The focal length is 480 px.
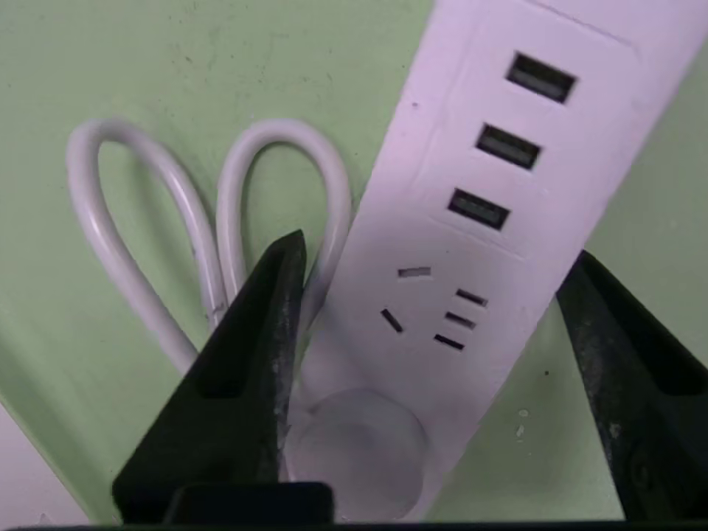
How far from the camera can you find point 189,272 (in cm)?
15.9

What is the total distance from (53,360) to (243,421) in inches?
5.72

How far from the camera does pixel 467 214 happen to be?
0.317 feet

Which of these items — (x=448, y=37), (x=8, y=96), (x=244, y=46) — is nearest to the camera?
(x=448, y=37)

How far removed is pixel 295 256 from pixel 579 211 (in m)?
0.064

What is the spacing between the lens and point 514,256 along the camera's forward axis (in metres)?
0.097

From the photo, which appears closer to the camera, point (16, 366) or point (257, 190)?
point (257, 190)

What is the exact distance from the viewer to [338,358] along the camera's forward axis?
11.8 centimetres

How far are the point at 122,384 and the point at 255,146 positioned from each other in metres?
0.108

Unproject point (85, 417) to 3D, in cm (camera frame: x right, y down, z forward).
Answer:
(-10.3, 5.9, 19.1)

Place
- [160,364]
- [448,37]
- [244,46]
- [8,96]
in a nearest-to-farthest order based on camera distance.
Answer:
[448,37] < [244,46] < [8,96] < [160,364]

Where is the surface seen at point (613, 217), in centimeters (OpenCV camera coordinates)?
(7.0, -1.3, 12.3)

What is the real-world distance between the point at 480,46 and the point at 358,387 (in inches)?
3.18

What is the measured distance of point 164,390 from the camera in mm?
179

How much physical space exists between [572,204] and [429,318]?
3.9 cm

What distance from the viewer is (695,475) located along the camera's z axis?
0.205 ft

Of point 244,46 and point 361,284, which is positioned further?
point 244,46

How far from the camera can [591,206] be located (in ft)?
0.296

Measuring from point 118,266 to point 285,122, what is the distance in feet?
0.200

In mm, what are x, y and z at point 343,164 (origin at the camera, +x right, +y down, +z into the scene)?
(-3, -28, 133)

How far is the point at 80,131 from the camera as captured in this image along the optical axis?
0.140 m

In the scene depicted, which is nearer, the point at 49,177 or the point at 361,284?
the point at 361,284

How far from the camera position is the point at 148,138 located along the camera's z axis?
14.3 centimetres
